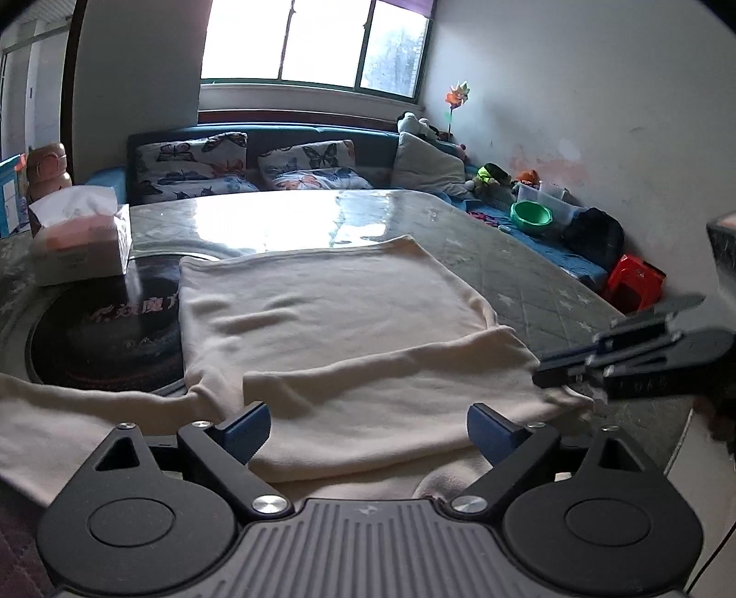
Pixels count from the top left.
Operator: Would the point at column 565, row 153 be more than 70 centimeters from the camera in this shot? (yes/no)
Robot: yes
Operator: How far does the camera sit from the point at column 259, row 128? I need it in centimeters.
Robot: 157 centimeters
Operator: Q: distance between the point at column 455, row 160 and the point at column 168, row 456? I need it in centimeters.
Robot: 253 centimeters
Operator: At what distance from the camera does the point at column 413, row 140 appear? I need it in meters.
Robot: 2.03 meters
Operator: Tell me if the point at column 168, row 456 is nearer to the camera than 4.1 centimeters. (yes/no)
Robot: no
